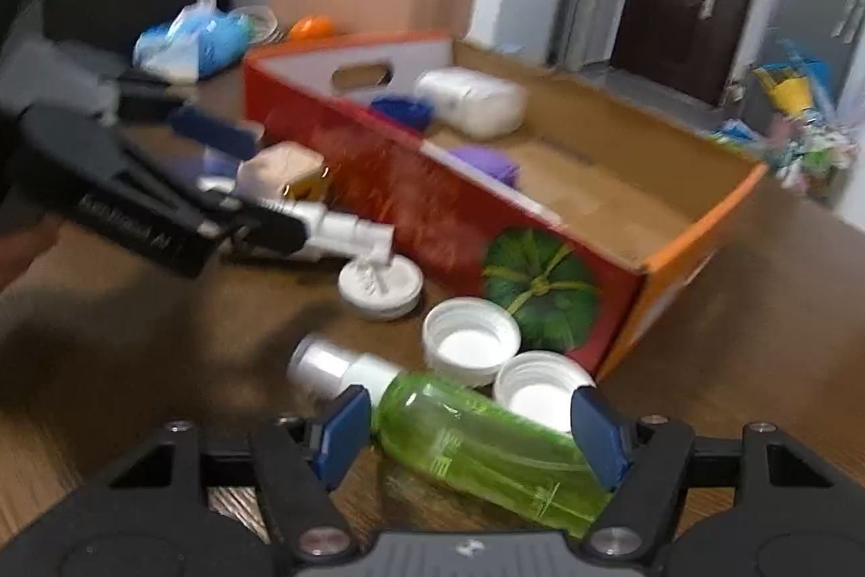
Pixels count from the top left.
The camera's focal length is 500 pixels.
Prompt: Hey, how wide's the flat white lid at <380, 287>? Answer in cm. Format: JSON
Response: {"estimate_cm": 4.0}

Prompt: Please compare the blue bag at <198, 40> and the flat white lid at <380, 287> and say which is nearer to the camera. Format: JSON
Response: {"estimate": "flat white lid"}

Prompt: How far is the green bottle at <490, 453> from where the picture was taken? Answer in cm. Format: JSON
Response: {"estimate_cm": 15.0}

